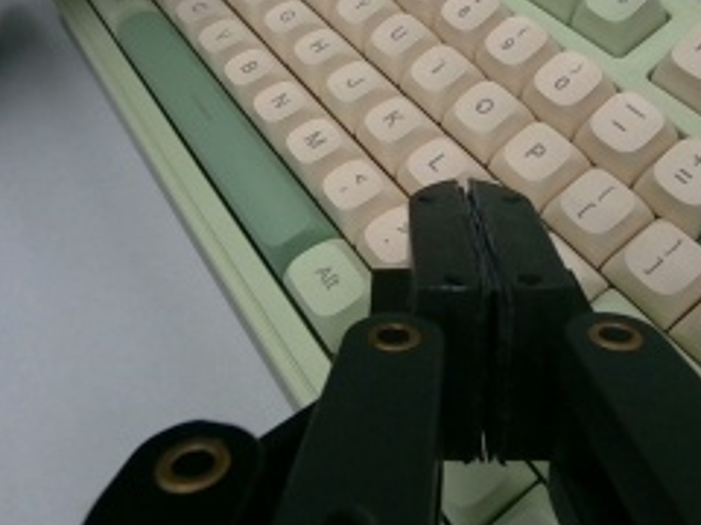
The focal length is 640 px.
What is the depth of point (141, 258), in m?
0.191
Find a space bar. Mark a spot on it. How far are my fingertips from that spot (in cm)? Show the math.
Where the fingertips would meet: at (458, 229), depth ≈ 11.2 cm
Space bar: at (278, 214), depth ≈ 15.7 cm
Forward = object depth - fingertip depth = 15.7 - 11.2 = 4.5 cm
Right of the fingertips ≈ -4.1 cm
Down from the fingertips ≈ -0.1 cm
Total distance = √(forward² + right² + down²) = √(4.5² + (-4.1)² + (-0.1)²) = 6.1 cm
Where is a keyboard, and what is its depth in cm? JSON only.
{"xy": [398, 42], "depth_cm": 17.8}
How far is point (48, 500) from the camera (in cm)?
15.5
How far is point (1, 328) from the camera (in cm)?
18.6
